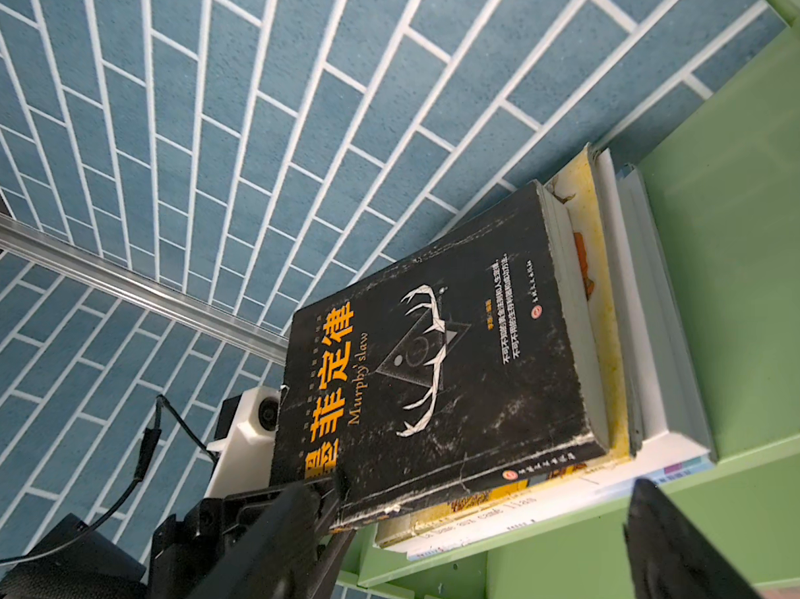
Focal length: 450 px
### What is the lateral distance, with direction, from the gripper tips to the black book near x=434, y=376 in cm?
Just about 1.4 cm to the left.

### How far past the fingertips, in the pointing direction, is the black book near x=434, y=376 in cm?
Still 12.5 cm.

### If I wanted my jaws lined up with the yellow book near x=606, y=315, how far would I slide sideways in cm?
7.0 cm to the right.

### In the direction the fingers point, how far is the yellow book near x=606, y=315 ahead of the jaws in cm?
It's 11.6 cm.

